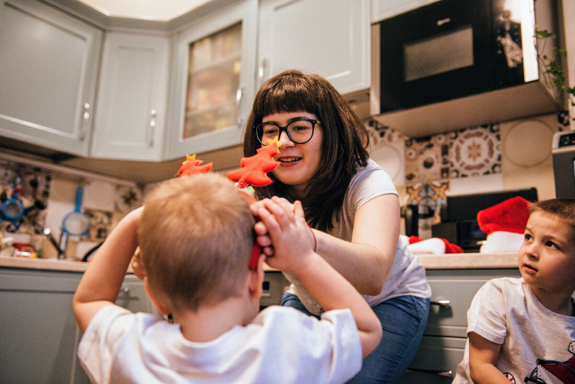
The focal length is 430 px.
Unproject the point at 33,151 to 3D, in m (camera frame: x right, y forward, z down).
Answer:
(-1.41, 2.38, -0.22)

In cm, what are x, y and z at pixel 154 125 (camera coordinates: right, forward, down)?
(-77, 247, -38)

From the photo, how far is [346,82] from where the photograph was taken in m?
1.86

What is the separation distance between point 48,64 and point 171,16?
0.93 meters

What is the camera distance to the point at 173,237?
55cm

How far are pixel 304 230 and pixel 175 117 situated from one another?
2.03m

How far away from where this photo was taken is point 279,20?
2.18 meters

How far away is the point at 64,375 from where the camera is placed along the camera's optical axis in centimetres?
179

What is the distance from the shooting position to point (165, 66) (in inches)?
101

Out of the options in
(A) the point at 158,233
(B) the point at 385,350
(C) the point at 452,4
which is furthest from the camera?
(C) the point at 452,4

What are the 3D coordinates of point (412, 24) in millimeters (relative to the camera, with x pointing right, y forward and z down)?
(503, 1726, -671)

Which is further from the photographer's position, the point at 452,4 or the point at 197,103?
the point at 197,103

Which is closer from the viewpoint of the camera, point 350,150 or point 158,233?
point 158,233

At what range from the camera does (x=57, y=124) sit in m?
2.26

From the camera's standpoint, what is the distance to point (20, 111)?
2.13 m

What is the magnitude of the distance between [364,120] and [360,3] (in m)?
0.56

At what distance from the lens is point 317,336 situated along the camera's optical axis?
56 centimetres

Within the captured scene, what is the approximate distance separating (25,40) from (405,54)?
6.16ft

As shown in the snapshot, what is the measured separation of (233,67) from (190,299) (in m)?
1.98

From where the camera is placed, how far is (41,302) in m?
1.77

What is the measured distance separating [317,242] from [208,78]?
2.00 metres

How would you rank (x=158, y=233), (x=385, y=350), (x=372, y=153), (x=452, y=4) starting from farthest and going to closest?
(x=372, y=153) → (x=452, y=4) → (x=385, y=350) → (x=158, y=233)

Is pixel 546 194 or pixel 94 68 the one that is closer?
pixel 546 194
